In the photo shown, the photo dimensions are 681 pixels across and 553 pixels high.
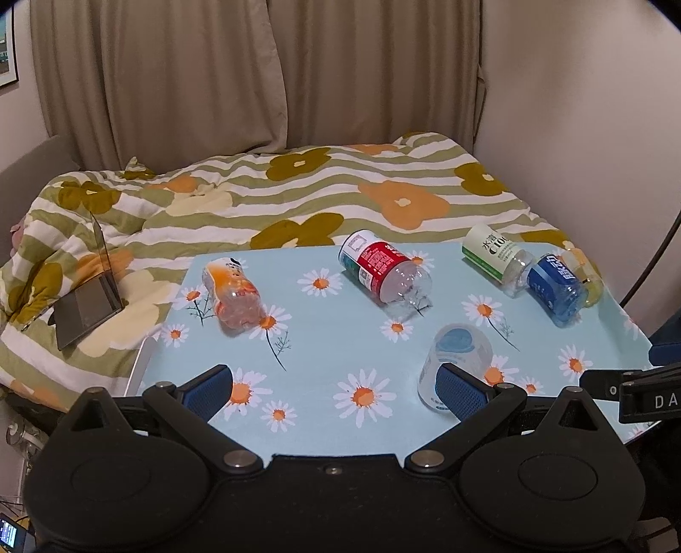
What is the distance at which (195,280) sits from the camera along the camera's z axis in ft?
1.47

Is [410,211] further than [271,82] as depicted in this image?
No

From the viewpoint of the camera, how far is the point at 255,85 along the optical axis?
3.631 ft

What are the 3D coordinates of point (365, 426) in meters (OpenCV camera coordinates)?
(0.030, 0.128, 0.289)

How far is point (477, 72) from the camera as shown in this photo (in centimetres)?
109.6

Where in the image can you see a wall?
[596, 106]

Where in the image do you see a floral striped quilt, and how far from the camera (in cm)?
[298, 192], 99.9 cm

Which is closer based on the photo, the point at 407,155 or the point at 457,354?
the point at 457,354

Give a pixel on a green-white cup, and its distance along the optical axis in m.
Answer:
(496,255), 0.401 m

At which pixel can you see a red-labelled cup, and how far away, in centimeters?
[383,270], 37.2 centimeters

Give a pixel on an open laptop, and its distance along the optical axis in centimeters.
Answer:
(92,294), 69.6 centimeters

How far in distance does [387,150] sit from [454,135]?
0.44 m

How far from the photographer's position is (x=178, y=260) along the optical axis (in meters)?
0.79

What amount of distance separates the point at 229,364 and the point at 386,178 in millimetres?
917

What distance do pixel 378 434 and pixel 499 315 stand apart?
23.0cm

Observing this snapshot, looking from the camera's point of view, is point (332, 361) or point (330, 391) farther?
point (332, 361)

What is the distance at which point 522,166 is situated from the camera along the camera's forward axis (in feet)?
3.48

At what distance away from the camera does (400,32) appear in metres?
1.06

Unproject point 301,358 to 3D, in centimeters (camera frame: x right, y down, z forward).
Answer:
(-3.6, 7.1, 34.9)

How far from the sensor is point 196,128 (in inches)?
48.40

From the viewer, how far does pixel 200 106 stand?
1159 millimetres

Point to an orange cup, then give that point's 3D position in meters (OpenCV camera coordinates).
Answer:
(232, 294), at (-0.116, -0.001, 0.348)

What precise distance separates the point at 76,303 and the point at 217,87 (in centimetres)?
104.0
